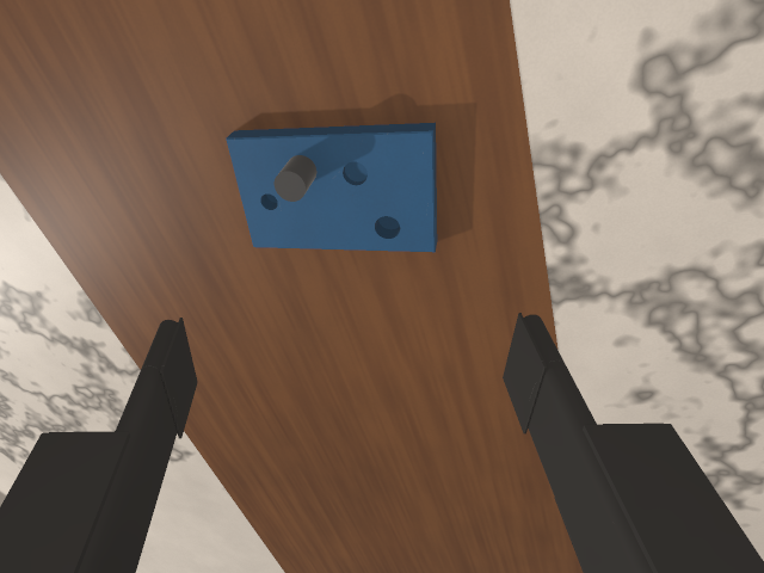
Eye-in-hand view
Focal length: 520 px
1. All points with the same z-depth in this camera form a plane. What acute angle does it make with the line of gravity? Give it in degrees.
52°
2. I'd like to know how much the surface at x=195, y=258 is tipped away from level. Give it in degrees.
0°
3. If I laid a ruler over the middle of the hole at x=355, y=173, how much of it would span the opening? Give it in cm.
1 cm
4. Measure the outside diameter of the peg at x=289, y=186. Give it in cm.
1 cm
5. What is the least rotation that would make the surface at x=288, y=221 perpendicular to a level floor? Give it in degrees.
90°
